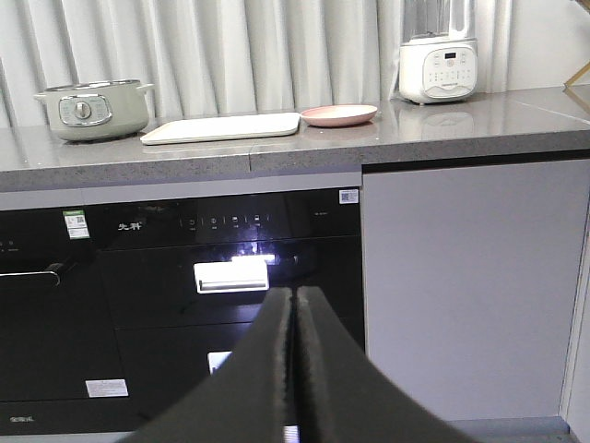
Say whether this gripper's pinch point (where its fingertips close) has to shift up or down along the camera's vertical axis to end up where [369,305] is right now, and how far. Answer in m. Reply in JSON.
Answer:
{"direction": "down", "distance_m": 0.194}

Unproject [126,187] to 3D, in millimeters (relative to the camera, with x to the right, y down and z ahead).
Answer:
(-353, -41, 969)

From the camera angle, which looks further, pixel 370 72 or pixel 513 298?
pixel 370 72

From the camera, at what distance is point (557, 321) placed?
41.22 inches

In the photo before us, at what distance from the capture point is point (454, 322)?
1058mm

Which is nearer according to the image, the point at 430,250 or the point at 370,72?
the point at 430,250

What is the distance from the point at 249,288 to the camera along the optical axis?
105.0 centimetres

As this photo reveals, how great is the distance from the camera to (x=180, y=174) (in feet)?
3.083

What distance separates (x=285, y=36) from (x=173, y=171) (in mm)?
721

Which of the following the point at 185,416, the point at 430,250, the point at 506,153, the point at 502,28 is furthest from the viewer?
the point at 502,28

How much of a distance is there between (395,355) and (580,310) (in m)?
0.418

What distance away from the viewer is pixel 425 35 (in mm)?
1358

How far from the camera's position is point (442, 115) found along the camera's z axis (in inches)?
45.49

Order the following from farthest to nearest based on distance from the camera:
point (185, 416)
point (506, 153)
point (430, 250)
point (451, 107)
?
point (451, 107)
point (430, 250)
point (506, 153)
point (185, 416)

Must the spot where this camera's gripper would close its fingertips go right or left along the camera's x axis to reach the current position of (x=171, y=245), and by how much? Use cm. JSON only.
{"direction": "left", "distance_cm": 27.4}

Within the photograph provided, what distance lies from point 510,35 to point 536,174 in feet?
2.271

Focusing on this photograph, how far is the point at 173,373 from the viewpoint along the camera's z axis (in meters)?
1.141

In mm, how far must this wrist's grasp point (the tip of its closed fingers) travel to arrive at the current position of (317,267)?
912

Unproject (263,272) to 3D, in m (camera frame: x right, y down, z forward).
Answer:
(-0.070, 0.148, 1.034)

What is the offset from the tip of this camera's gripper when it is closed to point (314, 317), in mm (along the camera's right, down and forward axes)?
(4, -6, -22)

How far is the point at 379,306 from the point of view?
105.0cm

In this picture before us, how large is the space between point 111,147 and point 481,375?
41.25 inches

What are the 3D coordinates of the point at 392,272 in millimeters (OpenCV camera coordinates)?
(218, 146, 1018)

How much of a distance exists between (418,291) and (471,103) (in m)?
0.587

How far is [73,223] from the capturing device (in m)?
1.004

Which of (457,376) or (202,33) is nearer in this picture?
(457,376)

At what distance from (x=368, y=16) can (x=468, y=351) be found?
1.005 metres
